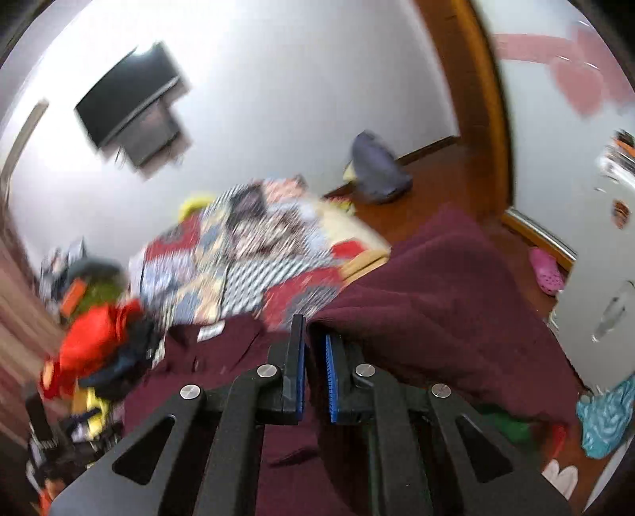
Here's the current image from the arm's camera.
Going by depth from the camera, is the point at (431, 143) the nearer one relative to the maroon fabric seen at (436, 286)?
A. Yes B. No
B. No
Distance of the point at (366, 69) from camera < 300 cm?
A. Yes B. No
A. Yes
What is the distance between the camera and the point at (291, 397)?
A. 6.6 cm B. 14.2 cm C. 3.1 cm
A. 6.6 cm
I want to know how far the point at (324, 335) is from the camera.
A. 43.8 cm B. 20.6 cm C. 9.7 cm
C. 9.7 cm
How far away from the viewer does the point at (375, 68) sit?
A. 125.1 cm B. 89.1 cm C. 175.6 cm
A. 125.1 cm
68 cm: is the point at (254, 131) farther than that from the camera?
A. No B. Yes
B. Yes
